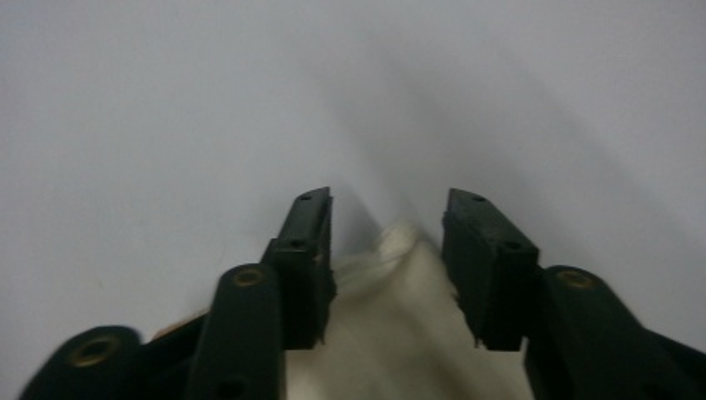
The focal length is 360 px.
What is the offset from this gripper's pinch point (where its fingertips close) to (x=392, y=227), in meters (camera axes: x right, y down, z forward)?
(0.004, 0.002, 0.002)

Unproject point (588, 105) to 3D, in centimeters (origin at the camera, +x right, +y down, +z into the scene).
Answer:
(8.4, -3.3, 12.8)

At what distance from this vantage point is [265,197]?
0.391 ft

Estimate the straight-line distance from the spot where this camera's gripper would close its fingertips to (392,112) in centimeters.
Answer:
4.1

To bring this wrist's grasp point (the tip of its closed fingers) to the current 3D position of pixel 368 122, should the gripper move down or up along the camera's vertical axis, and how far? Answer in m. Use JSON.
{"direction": "up", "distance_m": 0.034}

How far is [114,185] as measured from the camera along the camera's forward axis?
12.2 centimetres

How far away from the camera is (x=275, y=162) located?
0.123 metres

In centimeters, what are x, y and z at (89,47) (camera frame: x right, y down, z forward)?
(-10.3, -6.0, 14.1)

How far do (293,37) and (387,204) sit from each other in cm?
7.7

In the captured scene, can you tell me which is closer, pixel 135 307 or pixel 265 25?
pixel 135 307

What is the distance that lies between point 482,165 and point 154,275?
11.1 centimetres

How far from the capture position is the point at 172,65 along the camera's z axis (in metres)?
0.138

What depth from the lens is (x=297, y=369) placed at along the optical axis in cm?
8.3

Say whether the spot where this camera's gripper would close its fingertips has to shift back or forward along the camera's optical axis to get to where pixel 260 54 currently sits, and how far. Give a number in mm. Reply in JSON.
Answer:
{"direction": "forward", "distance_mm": 26}

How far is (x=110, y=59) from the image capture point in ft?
0.456

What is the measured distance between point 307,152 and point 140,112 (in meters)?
0.064

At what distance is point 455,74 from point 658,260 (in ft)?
0.291

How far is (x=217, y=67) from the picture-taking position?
0.449 feet

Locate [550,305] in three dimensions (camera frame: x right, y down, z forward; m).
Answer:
(0.035, 0.019, 0.064)

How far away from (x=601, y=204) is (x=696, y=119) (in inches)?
1.98

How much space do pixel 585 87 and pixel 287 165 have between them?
0.111 metres

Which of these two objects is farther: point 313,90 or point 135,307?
point 313,90

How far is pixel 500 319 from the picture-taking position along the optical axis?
2.82 inches

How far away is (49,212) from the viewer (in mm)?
119
